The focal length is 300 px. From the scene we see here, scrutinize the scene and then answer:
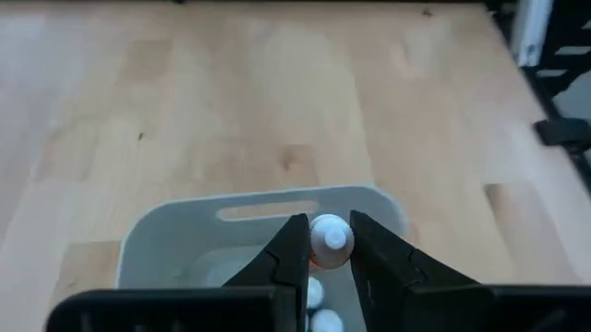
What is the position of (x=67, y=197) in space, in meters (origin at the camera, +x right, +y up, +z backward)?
(-0.184, -0.023, -0.236)

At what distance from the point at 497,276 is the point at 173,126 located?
293mm

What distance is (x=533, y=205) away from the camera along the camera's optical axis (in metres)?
0.250

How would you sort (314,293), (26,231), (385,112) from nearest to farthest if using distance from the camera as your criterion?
(314,293) → (26,231) → (385,112)

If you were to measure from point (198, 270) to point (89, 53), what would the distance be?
266 millimetres

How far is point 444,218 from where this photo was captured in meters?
0.241

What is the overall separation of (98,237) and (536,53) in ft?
1.504

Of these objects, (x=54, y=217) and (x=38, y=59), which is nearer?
(x=54, y=217)

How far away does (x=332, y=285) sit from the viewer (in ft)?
0.692

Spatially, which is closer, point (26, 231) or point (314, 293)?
point (314, 293)

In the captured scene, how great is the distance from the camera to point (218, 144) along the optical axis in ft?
0.870

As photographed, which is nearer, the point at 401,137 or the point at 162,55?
the point at 401,137

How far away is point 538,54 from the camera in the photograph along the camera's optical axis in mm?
323

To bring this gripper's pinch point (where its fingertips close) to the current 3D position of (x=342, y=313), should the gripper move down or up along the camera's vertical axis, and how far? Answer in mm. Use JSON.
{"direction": "down", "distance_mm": 79}

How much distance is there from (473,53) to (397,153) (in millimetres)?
173

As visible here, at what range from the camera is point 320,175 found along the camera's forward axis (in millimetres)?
255

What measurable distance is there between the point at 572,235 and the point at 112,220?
36.5 centimetres

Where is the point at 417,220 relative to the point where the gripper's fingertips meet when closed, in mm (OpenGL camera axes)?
(86, -22, -129)

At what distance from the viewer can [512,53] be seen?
339mm

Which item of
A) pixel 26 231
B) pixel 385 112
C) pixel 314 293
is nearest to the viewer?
pixel 314 293

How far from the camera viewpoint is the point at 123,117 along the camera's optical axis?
0.274 metres

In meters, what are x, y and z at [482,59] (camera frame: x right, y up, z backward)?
(0.206, 0.123, -0.332)

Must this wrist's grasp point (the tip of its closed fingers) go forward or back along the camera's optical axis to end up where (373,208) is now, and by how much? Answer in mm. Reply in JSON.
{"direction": "forward", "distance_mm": 53}

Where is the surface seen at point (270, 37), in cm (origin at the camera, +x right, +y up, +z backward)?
(-3.1, 14.8, -33.4)

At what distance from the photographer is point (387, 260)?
0.228 feet

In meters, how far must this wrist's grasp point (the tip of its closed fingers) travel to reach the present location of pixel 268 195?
0.053

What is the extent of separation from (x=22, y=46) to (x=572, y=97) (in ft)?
1.892
